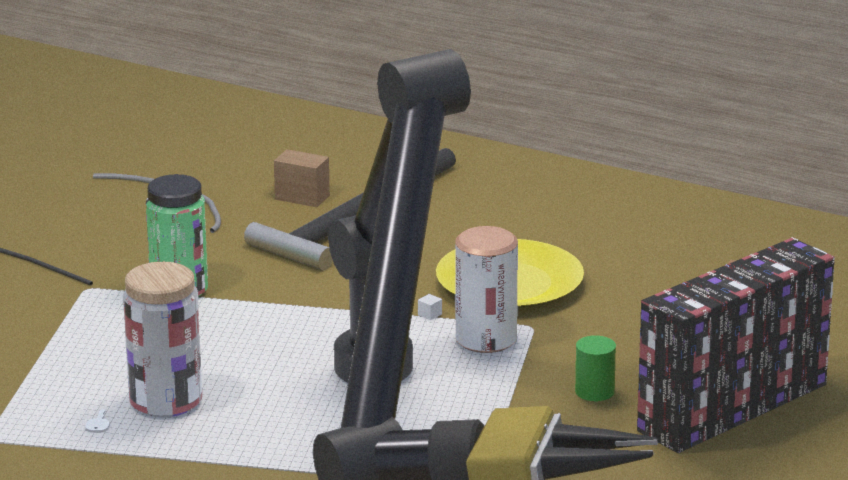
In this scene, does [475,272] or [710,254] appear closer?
[475,272]

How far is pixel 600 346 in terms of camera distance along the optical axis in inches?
113.88

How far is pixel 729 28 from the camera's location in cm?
615.7

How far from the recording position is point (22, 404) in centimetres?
289.8

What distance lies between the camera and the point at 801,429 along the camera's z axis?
2848 mm

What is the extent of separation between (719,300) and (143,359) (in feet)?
1.907

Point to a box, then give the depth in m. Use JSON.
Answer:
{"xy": [734, 343], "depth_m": 2.804}

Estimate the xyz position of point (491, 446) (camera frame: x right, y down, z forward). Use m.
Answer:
(0.059, 0.181, 2.468)

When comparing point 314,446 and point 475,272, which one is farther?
point 475,272

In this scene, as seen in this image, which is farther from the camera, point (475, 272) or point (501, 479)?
point (475, 272)

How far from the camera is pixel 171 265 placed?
285.8 centimetres

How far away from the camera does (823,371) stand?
2.918m

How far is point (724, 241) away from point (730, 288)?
43.8 cm

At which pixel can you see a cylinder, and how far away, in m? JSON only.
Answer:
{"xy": [595, 368], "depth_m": 2.885}

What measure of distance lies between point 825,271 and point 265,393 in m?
0.589

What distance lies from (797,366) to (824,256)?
0.118 meters

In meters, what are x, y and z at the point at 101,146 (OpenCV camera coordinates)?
(-0.399, -0.116, 3.480)

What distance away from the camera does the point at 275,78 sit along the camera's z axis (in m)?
5.919

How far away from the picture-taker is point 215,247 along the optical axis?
10.585 ft
